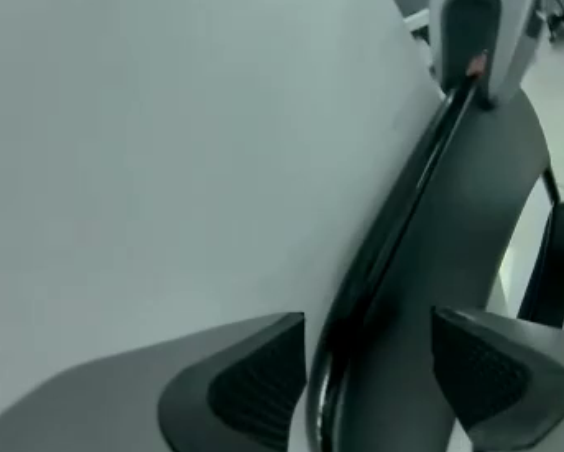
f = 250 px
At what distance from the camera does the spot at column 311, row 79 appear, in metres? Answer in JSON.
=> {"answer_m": 0.113}
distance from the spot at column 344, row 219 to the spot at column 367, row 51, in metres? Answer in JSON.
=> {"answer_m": 0.108}
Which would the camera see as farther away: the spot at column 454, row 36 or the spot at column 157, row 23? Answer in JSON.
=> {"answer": "spot at column 454, row 36"}
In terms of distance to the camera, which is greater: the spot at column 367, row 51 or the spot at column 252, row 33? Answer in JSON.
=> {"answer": "spot at column 367, row 51"}
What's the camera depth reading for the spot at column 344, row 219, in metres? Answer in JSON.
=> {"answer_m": 0.130}
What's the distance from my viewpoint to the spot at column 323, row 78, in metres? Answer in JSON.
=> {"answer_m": 0.116}
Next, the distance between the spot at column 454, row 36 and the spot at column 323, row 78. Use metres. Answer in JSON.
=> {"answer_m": 0.144}
